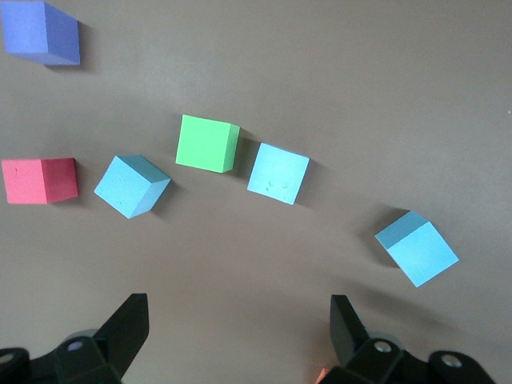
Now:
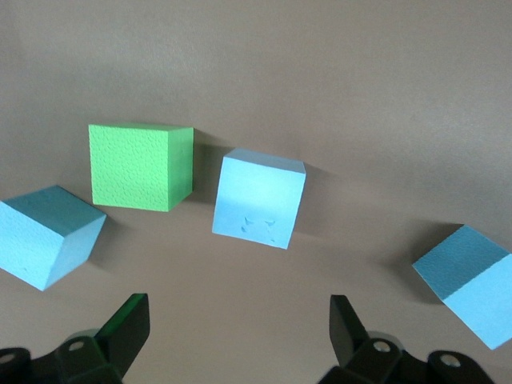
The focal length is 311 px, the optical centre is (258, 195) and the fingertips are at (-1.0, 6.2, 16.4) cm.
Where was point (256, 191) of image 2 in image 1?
[278, 165]
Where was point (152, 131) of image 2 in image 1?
[221, 122]
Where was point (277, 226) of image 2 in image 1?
[288, 189]
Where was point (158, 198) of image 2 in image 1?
[218, 163]
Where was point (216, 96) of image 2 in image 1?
[257, 108]
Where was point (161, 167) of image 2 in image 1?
[222, 144]
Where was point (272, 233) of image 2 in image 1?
[284, 193]
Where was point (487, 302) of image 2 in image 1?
[415, 253]
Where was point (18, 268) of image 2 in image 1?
[116, 201]
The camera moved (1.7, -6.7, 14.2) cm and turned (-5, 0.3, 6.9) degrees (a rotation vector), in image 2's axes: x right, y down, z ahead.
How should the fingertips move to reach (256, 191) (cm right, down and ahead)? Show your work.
Same point in image 1: (278, 165)
Lens distortion: small
Corrected for the turn = (278, 165) rotated by (5, -0.3, -6.9) degrees = (271, 135)
Parallax in y = 135 - 191 = -56 px
Pixels from centre = 135 - 195 = -60 px
Depth = (focal length * move down - pixels from centre * move ahead) / parallax = (311 * (-6.7) - (-60) * 14.2) / (-56) = (-2083.7 - (-852)) / (-56) = -1231.7 / (-56) = 22.0 cm
Right of the camera = (x - centre x) * depth / focal length = (256 - 258) * 22.0 / 311 = -0.1 cm
Down from the camera = (y - centre y) * depth / focal length = (191 - 195) * 22.0 / 311 = -0.3 cm
From the fingertips = (right, down, depth) - fingertips = (-0.1, -0.3, 22.0) - (-1.0, 6.2, 16.4) = (0.9, -6.5, 5.6) cm
Would the fingertips close on that exact spot? no
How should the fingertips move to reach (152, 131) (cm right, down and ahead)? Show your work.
Same point in image 1: (221, 122)
Lens distortion: small
Corrected for the turn = (221, 122) rotated by (5, -0.3, -6.9) degrees = (208, 98)
Parallax in x = 208 - 152 = 56 px
Pixels from centre = 208 - 258 = -50 px
Depth = (focal length * move right - pixels from centre * move ahead) / parallax = (311 * 1.7 - (-50) * 14.2) / 56 = (528.7 - (-710)) / 56 = 1238.7 / 56 = 22.1 cm
Right of the camera = (x - centre x) * depth / focal length = (152 - 258) * 22.1 / 311 = -7.5 cm
Down from the camera = (y - centre y) * depth / focal length = (131 - 195) * 22.1 / 311 = -4.5 cm
From the fingertips = (right, down, depth) - fingertips = (-7.5, -4.5, 22.1) - (-1.0, 6.2, 16.4) = (-6.5, -10.7, 5.7) cm
Would the fingertips close on that exact spot? no
